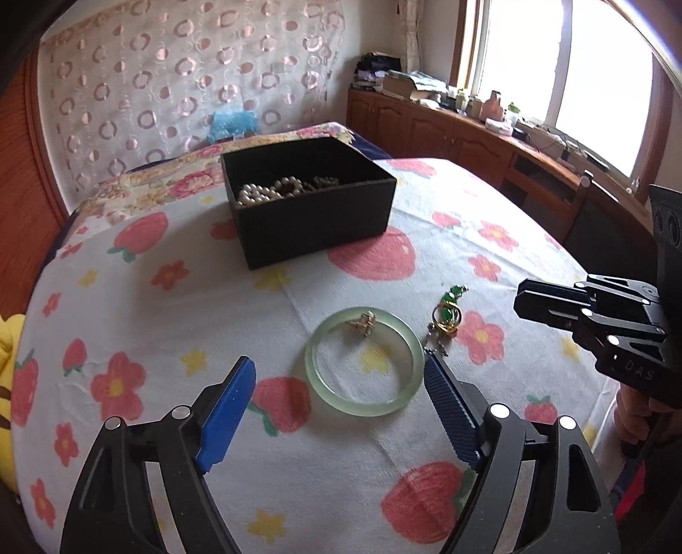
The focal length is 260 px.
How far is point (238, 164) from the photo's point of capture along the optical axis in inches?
9.17

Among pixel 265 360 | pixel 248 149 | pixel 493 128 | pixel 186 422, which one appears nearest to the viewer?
pixel 186 422

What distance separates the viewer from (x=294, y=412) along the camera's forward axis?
0.426ft

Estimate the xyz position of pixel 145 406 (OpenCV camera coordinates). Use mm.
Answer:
(-120, 72, 117)

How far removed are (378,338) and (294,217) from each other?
10.0 centimetres

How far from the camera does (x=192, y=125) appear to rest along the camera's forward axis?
1.408m

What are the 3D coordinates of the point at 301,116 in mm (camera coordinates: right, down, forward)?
(-308, -1382, 1740)

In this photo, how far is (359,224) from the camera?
212mm

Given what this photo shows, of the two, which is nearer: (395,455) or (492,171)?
(395,455)

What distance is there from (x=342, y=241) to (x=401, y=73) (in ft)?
5.791

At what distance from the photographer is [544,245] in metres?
0.264

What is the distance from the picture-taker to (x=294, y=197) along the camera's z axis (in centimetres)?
16.5

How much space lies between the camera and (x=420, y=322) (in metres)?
0.175

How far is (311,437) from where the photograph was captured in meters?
0.122

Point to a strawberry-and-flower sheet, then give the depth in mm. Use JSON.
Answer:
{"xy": [149, 323], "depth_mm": 155}

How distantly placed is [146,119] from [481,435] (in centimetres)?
215.6

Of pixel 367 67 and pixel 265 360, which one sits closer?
pixel 265 360

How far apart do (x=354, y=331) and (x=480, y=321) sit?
98 millimetres

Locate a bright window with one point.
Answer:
[597, 76]
